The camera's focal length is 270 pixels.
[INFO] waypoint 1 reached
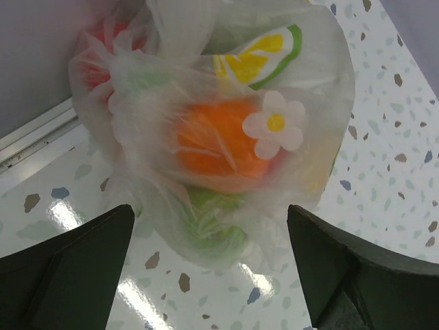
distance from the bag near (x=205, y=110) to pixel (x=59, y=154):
7.2 inches
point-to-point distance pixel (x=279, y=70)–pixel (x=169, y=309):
10.4 inches
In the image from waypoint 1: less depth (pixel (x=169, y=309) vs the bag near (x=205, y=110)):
the bag near (x=205, y=110)
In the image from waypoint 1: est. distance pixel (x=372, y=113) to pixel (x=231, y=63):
11.6 inches
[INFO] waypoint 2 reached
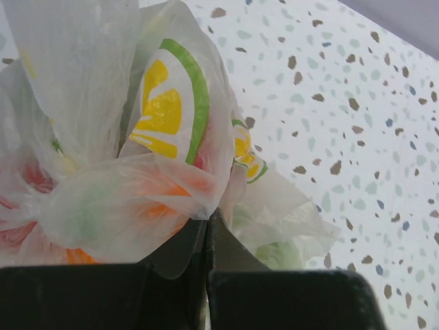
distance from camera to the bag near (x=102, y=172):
5.2 inches
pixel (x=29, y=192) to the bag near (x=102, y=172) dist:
2.0 inches
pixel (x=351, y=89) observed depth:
15.4 inches
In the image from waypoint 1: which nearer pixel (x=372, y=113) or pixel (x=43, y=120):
pixel (x=43, y=120)
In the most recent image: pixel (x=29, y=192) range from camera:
5.8 inches
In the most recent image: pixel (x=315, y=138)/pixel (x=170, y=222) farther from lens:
pixel (x=315, y=138)
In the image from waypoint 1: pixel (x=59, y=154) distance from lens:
10.5 inches
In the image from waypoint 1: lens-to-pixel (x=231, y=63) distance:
6.3 inches
